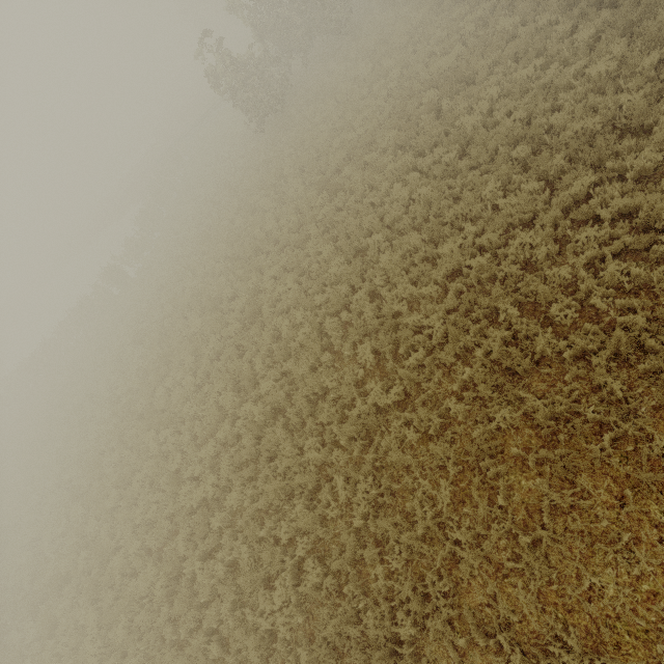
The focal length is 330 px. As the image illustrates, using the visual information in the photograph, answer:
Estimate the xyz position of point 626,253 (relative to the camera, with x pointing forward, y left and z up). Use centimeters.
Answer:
(658, -583, 155)

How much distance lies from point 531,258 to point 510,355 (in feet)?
8.29

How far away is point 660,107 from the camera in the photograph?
23.5 feet

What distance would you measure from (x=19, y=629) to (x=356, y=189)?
21300 mm

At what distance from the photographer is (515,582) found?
5.36 m

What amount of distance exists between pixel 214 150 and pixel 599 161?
29066 mm

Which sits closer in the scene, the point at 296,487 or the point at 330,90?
the point at 296,487

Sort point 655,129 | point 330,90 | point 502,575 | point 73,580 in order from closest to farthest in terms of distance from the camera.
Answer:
point 502,575 → point 655,129 → point 73,580 → point 330,90

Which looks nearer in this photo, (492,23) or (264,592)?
(264,592)

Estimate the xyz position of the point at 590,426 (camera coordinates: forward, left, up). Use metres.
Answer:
(5.45, -4.25, -1.56)

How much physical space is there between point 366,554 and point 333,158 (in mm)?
14329

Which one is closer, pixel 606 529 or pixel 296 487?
pixel 606 529

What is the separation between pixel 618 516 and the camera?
198 inches

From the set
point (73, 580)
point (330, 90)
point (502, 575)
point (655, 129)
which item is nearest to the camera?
point (502, 575)

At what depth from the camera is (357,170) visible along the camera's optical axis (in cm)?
1368

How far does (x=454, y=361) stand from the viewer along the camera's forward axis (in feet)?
25.1

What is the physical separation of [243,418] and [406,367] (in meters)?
5.61

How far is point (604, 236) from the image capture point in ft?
22.5

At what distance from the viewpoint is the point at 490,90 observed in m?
10.2

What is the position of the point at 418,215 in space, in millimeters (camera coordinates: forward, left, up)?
(10086, -2632, 3546)
